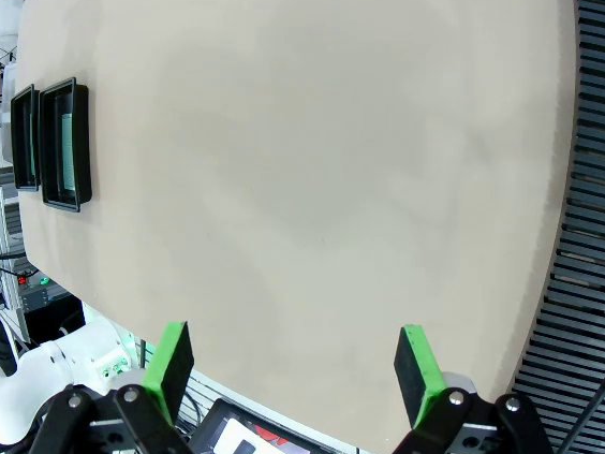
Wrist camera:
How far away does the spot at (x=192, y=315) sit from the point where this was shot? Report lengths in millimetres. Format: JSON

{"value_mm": 421}

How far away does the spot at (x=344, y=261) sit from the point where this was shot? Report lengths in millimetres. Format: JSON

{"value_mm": 306}

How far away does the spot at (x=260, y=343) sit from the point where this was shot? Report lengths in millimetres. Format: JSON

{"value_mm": 374}

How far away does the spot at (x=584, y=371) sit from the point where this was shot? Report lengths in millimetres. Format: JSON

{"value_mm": 199}

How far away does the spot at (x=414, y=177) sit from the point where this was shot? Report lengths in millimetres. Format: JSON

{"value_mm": 264}

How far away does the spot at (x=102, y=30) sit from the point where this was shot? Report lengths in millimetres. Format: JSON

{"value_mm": 421}

